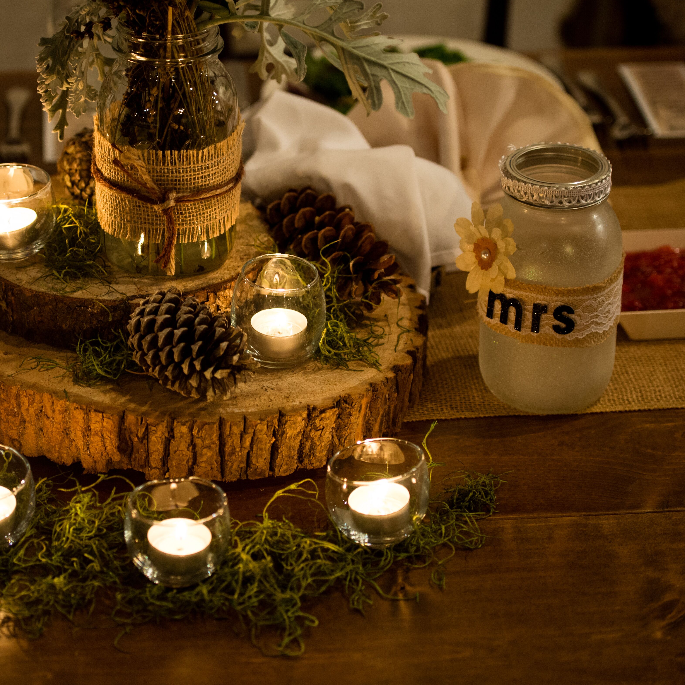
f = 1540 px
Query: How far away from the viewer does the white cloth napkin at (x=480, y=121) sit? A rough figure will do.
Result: 1282 mm
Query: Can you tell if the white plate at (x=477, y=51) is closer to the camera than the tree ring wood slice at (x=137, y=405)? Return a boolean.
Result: false
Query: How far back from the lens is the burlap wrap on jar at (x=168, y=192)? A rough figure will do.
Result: 1011 mm
